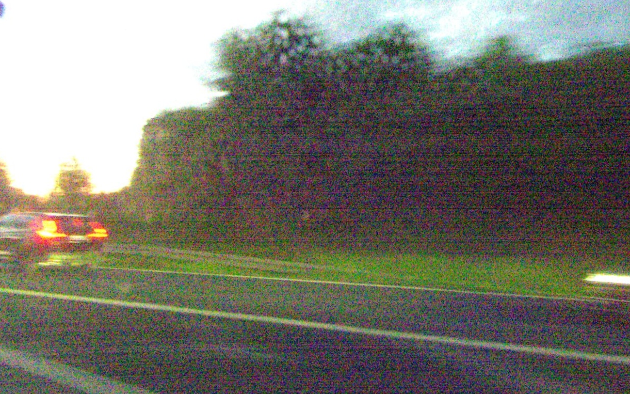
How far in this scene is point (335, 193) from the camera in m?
19.9

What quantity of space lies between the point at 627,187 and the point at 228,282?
1189 cm

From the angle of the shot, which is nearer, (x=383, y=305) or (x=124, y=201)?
(x=383, y=305)

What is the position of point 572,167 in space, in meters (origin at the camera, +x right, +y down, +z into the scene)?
(7.97, -0.89, 14.86)

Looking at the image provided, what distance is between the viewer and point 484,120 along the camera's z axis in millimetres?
17301

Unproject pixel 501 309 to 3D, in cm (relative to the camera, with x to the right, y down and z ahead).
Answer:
(319, 185, 833)

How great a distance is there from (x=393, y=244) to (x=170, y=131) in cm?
1437

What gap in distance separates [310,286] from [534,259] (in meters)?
6.16

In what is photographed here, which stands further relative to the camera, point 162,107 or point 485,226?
point 162,107

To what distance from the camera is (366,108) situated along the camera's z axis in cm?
2056

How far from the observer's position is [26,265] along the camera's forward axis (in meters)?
17.5

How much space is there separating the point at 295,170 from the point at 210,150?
475 cm

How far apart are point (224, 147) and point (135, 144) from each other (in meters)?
6.01

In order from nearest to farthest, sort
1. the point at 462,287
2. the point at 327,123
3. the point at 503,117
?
1. the point at 462,287
2. the point at 503,117
3. the point at 327,123

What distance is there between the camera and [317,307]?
8.49 m

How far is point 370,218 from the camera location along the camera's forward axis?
61.2 feet

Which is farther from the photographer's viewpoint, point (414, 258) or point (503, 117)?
point (503, 117)

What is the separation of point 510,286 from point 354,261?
4.53 metres

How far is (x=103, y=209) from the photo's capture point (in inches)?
1125

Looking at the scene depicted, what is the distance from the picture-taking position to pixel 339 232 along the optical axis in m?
18.3

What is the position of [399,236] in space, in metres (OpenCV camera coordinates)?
(2.84, 1.25, 16.65)

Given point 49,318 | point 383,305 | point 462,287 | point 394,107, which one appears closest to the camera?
point 49,318

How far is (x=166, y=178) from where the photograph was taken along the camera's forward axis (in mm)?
26862
